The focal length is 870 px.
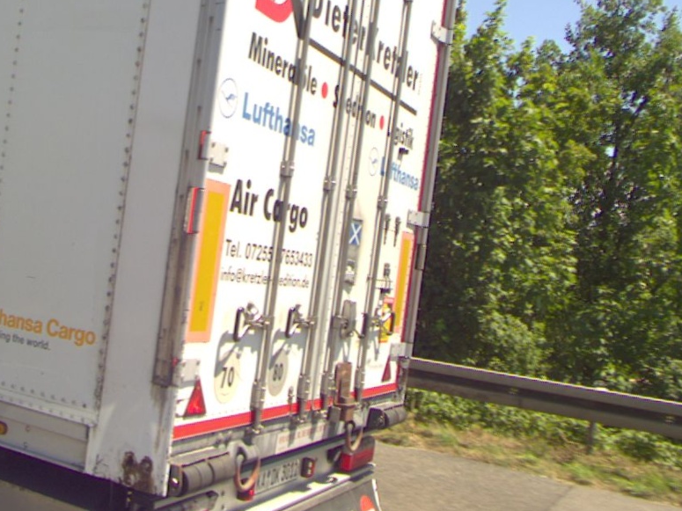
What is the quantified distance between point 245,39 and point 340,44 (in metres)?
0.34

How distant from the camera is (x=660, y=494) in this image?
773cm

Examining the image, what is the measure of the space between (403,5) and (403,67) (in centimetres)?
18

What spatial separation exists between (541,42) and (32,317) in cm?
230

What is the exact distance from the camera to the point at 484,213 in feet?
10.3

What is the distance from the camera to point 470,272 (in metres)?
3.04

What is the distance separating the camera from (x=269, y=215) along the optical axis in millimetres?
2809

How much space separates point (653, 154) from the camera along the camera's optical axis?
13.9m

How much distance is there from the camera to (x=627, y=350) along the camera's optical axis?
547 inches

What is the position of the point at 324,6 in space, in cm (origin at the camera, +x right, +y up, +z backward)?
(-6, 76, -278)

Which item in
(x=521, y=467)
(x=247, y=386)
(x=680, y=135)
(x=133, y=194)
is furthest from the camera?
(x=680, y=135)

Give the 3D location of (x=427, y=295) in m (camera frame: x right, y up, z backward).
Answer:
(0.24, -0.11, -2.59)

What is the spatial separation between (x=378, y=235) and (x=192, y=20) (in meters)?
0.99

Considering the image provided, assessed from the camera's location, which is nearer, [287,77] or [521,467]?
[287,77]

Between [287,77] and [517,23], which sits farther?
[517,23]

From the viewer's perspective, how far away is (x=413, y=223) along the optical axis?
8.69 feet

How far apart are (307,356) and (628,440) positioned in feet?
26.6

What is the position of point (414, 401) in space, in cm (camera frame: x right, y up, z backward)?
(20, -40, -257)

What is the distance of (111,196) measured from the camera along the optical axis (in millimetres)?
3036

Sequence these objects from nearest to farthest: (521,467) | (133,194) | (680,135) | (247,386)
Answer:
(247,386)
(133,194)
(521,467)
(680,135)

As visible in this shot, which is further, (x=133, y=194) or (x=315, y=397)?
(x=133, y=194)

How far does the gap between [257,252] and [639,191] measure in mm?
15512

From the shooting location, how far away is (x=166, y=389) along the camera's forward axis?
291cm
